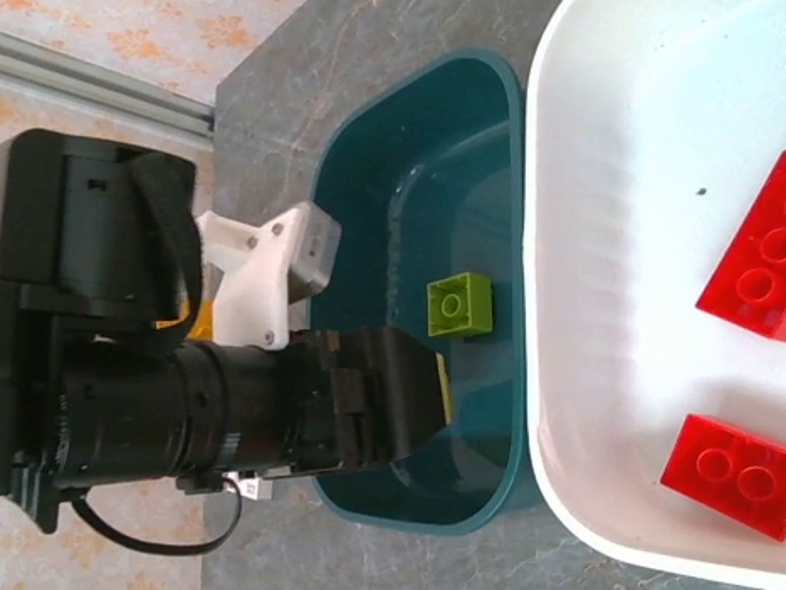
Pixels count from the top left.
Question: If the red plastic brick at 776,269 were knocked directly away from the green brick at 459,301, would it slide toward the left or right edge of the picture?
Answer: right

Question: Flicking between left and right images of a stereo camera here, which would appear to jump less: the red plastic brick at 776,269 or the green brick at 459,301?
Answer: the green brick

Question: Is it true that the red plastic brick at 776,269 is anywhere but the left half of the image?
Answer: yes

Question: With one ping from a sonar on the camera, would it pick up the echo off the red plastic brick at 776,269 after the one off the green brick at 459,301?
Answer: no

